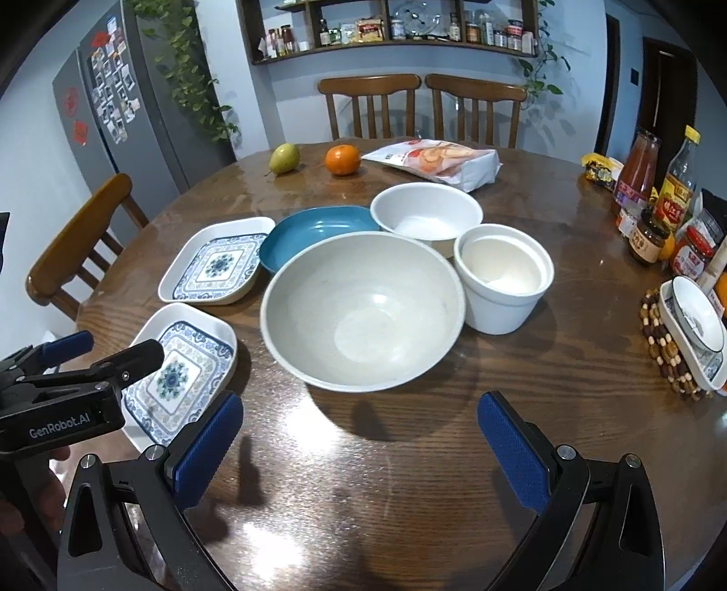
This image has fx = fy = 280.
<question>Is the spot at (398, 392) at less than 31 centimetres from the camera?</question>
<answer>yes</answer>
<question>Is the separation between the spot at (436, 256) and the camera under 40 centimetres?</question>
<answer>yes</answer>
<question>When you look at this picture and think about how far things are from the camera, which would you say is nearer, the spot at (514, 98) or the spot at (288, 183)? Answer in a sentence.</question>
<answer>Between the spot at (514, 98) and the spot at (288, 183), the lens is nearest to the spot at (288, 183).</answer>
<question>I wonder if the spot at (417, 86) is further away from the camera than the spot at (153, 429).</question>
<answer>yes</answer>
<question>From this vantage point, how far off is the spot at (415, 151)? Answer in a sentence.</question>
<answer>The range from the camera to the spot at (415, 151) is 39.0 centimetres.</answer>
